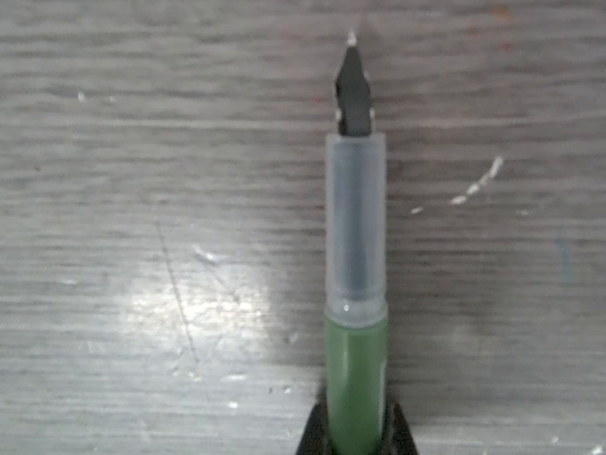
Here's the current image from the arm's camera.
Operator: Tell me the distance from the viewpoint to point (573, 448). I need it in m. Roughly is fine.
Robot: Roughly 0.09m from the viewpoint.
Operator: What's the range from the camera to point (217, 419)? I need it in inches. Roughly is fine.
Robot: 4in from the camera.
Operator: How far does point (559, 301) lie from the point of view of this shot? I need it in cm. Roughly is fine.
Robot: It's roughly 8cm from the lens.
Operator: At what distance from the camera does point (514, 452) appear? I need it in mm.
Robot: Maybe 96mm.
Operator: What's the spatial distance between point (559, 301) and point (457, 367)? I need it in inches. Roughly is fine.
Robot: Looks like 1in.
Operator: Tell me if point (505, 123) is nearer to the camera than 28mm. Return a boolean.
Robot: False
